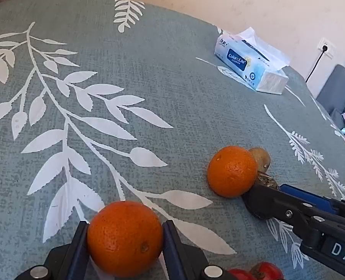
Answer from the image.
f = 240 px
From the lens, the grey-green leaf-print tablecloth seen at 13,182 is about 0.118 meters away.
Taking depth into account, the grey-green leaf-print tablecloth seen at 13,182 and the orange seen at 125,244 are 0.083 meters apart.
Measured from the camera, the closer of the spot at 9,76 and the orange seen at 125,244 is the orange seen at 125,244.
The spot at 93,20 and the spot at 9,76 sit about 0.226 meters from each other.
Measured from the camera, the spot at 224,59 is 0.414 meters away.
